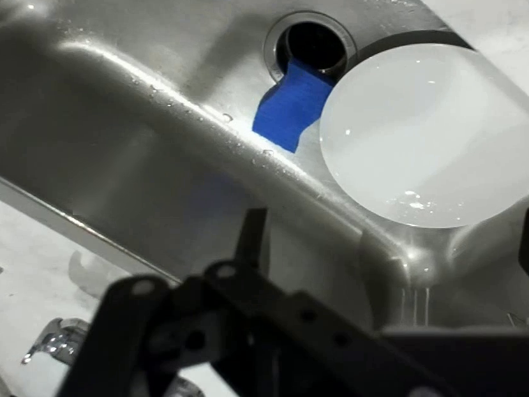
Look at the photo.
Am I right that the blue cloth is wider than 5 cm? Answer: Yep.
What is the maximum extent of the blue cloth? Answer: 11.3 cm.
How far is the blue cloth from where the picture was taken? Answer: 60.0 cm.
